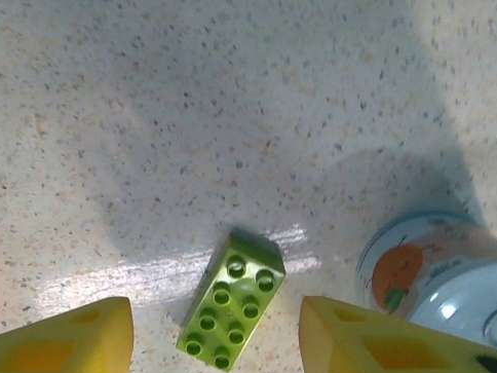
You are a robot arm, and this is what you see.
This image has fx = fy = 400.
My fingers vs the round silver can: how far apart, left to right?

0.090 m right.

Along the approach direction, how far is the round silver can past the fingertips?

Around 0.047 m to go.

By how much, and which way, is the lime brick off to the side of the gripper?

My estimate is 0.009 m right.

Find the depth of the lime brick.

The depth is 0.200 m.

